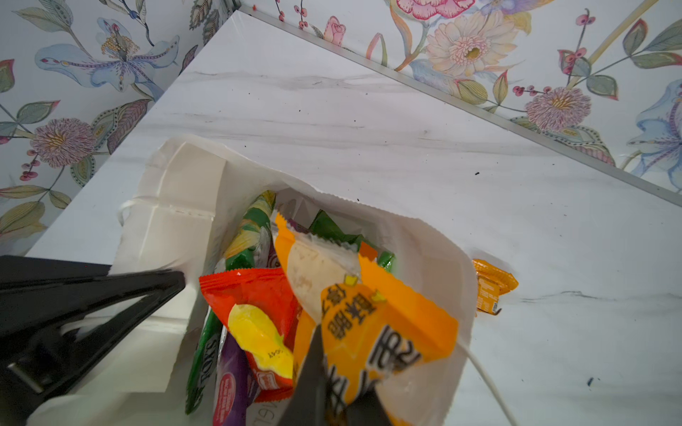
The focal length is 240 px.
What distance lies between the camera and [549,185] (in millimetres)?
421

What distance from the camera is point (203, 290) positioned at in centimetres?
16.5

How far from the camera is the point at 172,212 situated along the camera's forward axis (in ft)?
0.504

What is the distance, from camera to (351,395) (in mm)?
61

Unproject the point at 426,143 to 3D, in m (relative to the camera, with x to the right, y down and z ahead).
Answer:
(0.178, -0.102, 0.450)

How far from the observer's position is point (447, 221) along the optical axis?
1.331 ft

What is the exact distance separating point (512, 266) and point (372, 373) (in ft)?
1.404

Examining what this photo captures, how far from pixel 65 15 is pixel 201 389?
21.56 inches

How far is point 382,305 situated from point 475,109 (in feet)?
1.762

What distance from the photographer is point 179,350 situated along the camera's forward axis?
16.7 centimetres

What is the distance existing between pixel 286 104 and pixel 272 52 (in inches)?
5.33

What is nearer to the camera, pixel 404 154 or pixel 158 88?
pixel 404 154

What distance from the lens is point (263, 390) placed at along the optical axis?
177 mm

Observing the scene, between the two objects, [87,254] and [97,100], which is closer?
[87,254]

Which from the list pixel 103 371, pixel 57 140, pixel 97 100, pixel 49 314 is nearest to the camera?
pixel 49 314

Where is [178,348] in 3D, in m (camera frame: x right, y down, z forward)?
(-0.104, 0.093, 0.162)

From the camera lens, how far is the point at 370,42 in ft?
1.658

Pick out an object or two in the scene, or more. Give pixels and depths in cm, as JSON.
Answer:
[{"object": "small orange pack", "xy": [493, 286], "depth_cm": 35.5}, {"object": "orange packet", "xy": [387, 324], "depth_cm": 6.8}]
